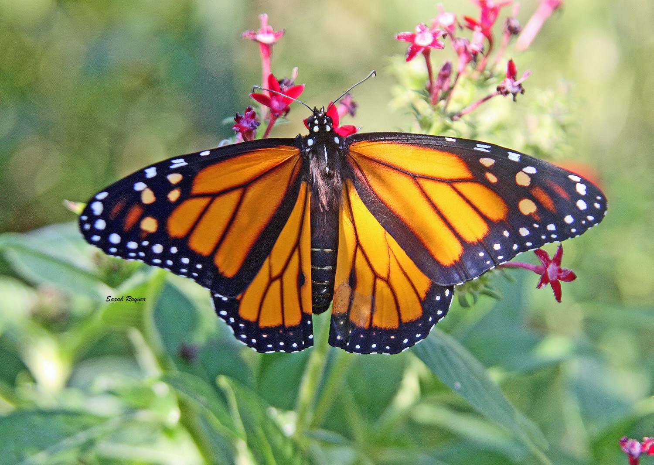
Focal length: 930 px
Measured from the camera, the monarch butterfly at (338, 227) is eighteen centimetres away.
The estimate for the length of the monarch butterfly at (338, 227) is ten centimetres.
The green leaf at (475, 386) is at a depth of seventeen centimetres.
